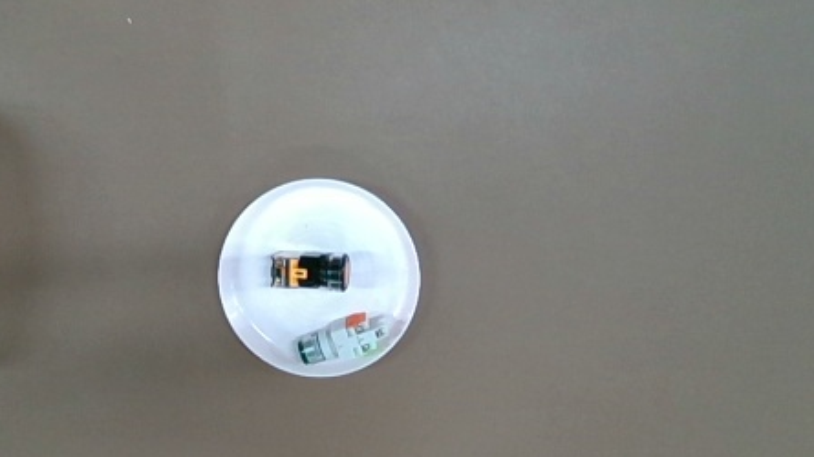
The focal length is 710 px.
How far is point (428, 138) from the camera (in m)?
0.645
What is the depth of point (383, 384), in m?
0.678
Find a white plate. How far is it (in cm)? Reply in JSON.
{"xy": [311, 212], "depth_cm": 65.3}
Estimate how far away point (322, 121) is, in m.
0.647
